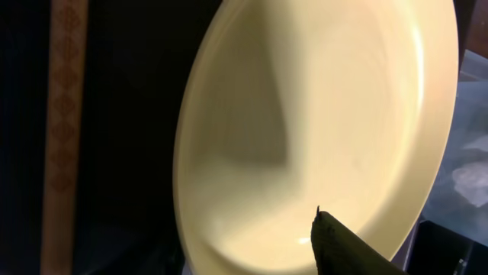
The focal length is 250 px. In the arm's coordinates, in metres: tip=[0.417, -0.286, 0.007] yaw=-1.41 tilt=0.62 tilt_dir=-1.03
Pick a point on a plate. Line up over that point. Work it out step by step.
Plate: pixel (316, 114)
Where the gripper would land: (226, 210)
Gap right in the picture ≈ 0.051 m
Gap up in the picture ≈ 0.037 m
Picture right, in the arm's axes = (cos(yaw), sin(yaw)) = (cos(-1.41), sin(-1.41)) = (0.160, -0.987)
Picture up, in the arm's axes = (-sin(yaw), cos(yaw)) = (0.987, 0.160)
Move = gap right × picture right + gap up × picture up = 0.051 × (0.160, -0.987) + 0.037 × (0.987, 0.160) = (0.045, -0.044) m
Goal = tip + move = (0.417, -0.286) + (0.045, -0.044) = (0.462, -0.330) m
Length of the move = √(0.045² + (-0.044)²) = 0.063 m
Lined up already (within 0.02 m)? 0.063 ≥ 0.02, so no
